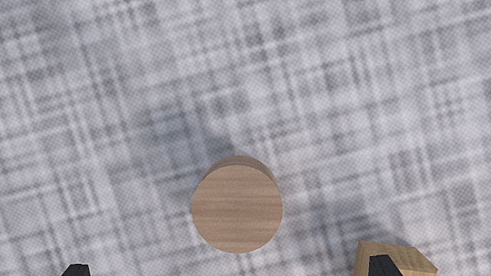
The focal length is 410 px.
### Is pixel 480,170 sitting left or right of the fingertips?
Right.

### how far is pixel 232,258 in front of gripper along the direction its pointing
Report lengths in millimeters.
70 mm.

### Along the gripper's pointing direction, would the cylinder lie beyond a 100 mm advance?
No.

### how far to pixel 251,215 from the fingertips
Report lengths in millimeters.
53 mm.

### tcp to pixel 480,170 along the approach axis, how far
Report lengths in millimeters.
80 mm.

